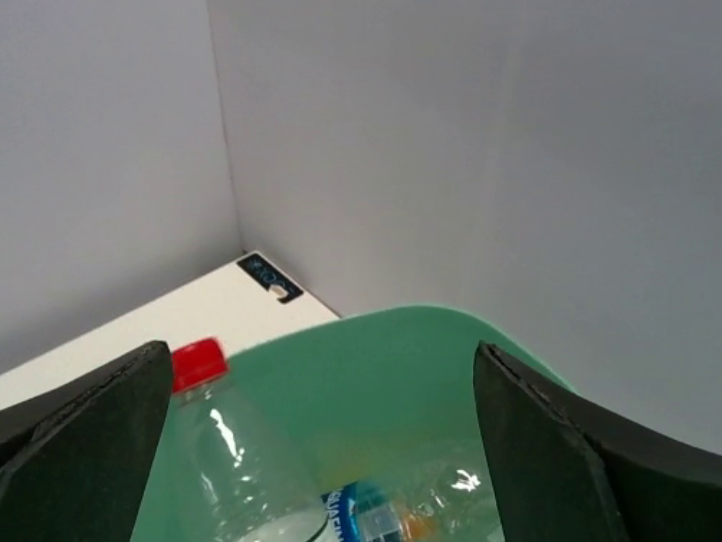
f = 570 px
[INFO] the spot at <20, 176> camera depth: 55.8 centimeters
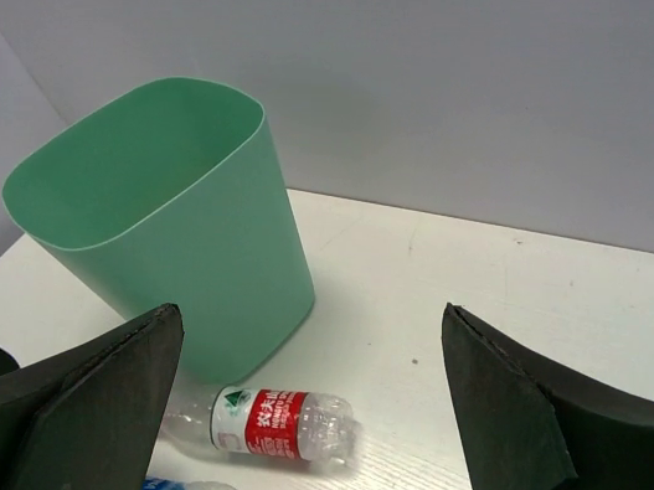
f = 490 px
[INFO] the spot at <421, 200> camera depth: 65.1 centimeters
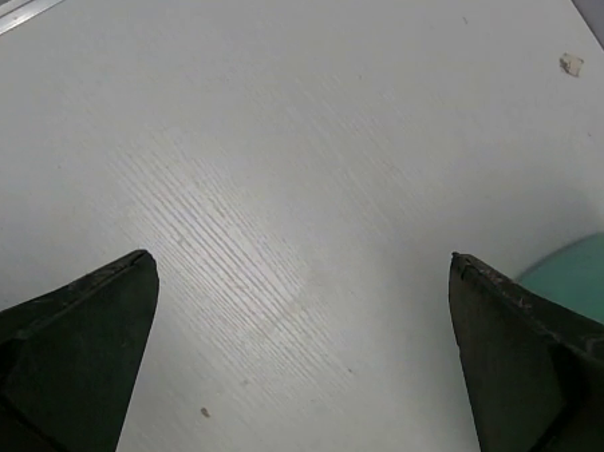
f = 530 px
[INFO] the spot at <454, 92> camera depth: 42.4 centimeters
